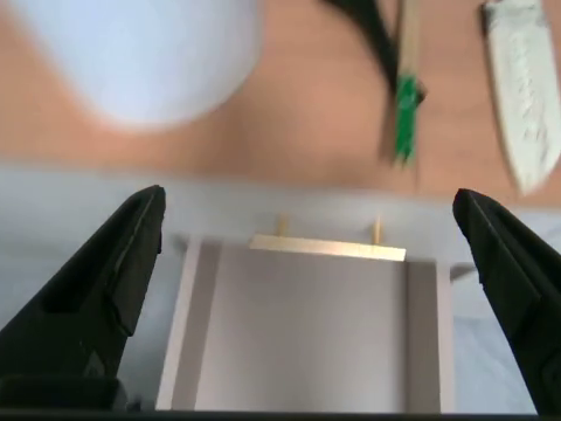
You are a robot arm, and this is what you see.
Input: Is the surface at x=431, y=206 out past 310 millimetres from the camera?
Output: no
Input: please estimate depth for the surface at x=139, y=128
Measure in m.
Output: 0.263 metres from the camera.
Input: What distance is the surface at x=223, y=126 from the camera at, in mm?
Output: About 263 millimetres.
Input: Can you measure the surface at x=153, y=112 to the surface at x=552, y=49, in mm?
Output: That's roughly 299 millimetres.
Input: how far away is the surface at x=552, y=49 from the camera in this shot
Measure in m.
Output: Around 0.288 metres.
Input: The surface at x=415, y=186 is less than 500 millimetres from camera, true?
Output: yes
